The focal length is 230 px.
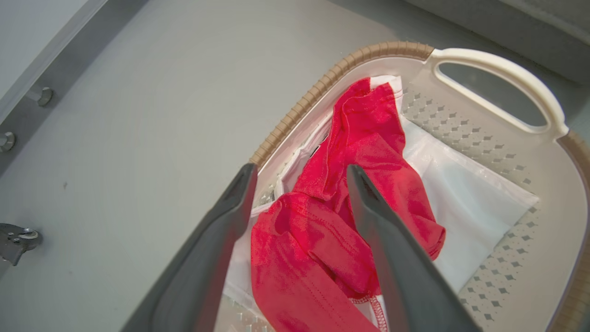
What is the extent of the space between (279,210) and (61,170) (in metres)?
0.439

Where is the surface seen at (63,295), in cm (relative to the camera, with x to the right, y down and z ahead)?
(-38.0, 19.9, 33.6)

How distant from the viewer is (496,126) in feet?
0.622

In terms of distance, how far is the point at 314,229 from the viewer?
0.626 feet

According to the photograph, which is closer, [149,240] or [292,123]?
[292,123]

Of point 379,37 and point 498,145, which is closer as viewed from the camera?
point 498,145

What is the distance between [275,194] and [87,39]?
21.08 inches

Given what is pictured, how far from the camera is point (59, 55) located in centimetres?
41.8

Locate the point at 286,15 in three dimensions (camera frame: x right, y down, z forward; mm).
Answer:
(-17, -289, 397)

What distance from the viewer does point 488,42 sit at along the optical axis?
0.312 meters

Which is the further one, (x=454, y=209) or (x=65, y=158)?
(x=65, y=158)

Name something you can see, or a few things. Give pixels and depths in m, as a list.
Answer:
- clothing (368,139): 0.212 m
- basket (465,139): 0.220 m

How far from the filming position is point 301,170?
23.4cm

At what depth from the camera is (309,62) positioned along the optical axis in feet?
1.235

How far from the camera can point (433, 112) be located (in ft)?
0.735

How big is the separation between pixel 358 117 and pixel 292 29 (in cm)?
27.4

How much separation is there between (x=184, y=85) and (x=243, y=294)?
0.352m

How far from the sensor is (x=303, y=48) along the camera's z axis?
1.253 feet
